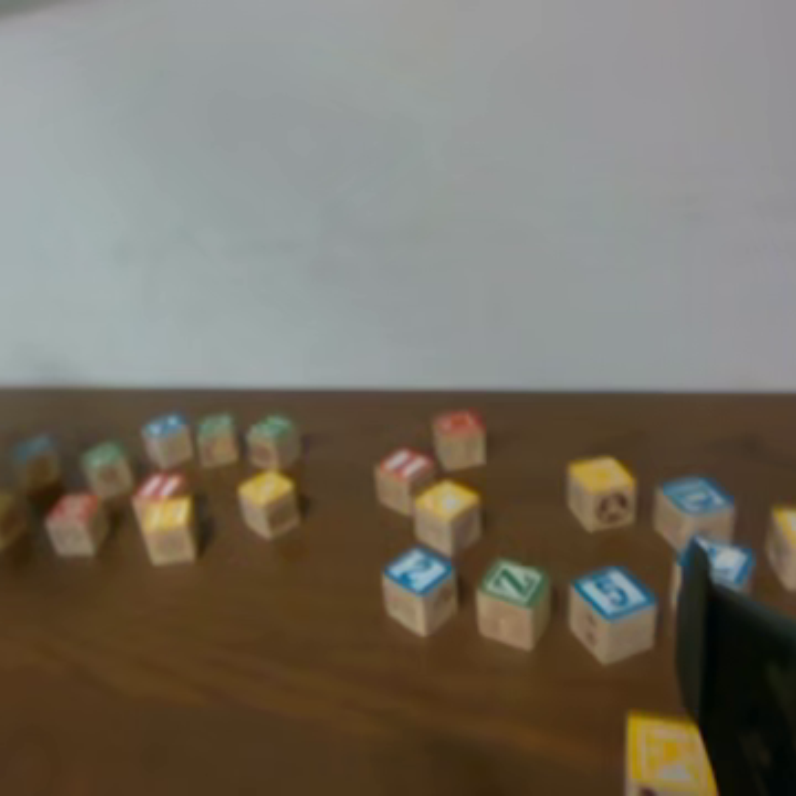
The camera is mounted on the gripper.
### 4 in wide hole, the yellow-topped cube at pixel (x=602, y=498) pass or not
Yes.

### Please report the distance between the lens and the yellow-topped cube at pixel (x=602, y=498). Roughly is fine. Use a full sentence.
From where the picture was taken, the yellow-topped cube at pixel (x=602, y=498) is about 17 in away.

